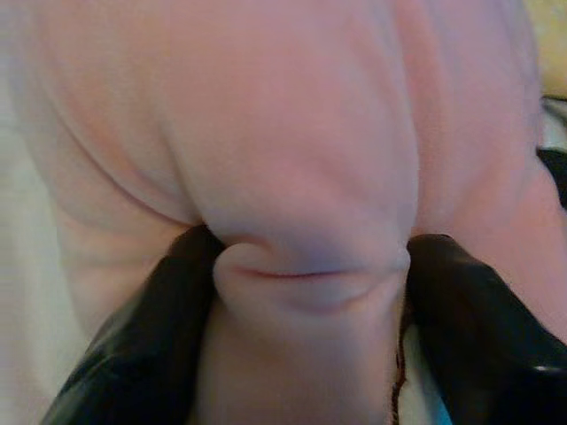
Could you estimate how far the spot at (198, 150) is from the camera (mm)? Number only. 68
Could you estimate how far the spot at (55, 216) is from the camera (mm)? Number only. 99
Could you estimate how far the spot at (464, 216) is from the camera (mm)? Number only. 94
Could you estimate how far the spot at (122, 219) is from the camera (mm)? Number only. 92
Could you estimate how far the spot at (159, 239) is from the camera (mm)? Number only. 91
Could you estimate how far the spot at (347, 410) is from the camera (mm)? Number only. 69
